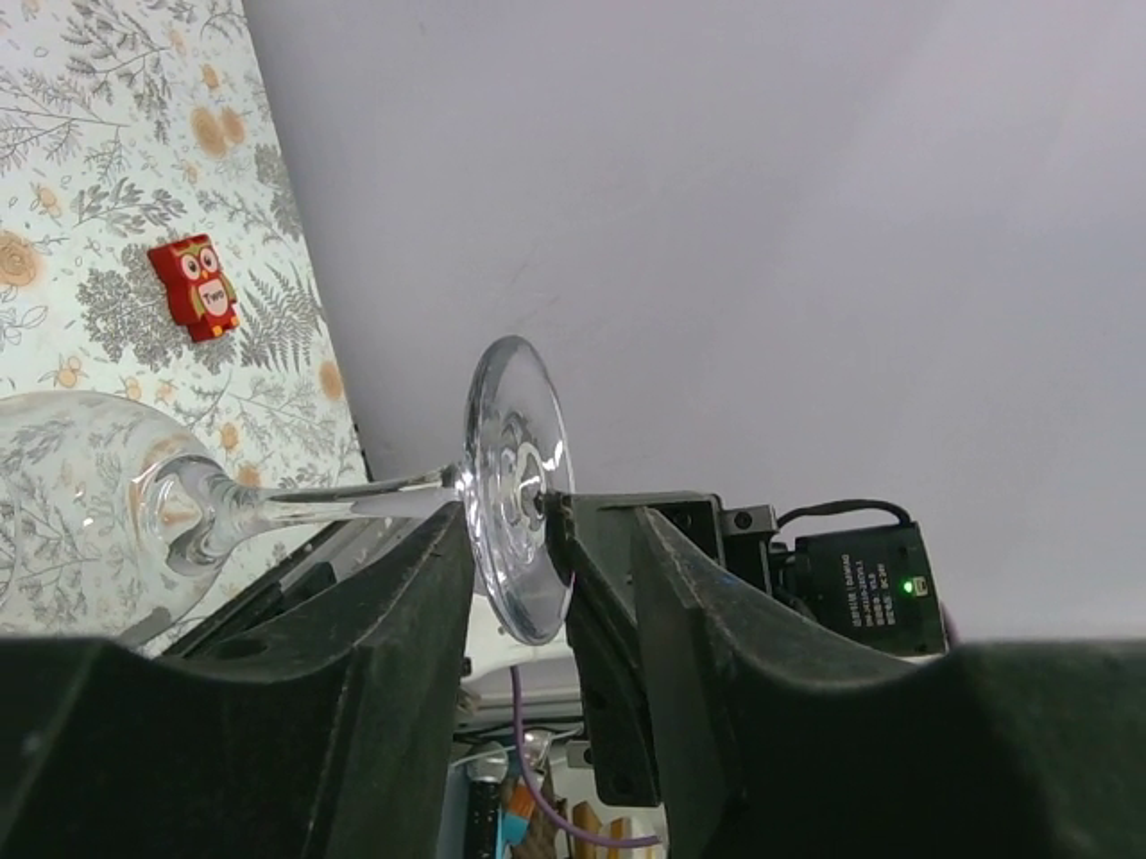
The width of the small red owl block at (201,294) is 4.6 cm.
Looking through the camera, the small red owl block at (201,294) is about 49.5 cm away.
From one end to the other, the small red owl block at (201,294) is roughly 6.8 cm.
